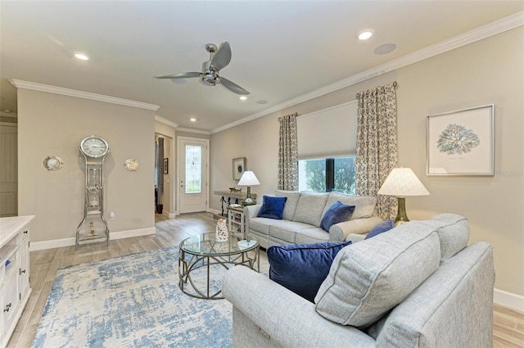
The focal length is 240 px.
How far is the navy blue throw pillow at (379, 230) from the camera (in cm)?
176.4
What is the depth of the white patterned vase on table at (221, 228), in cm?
290.4
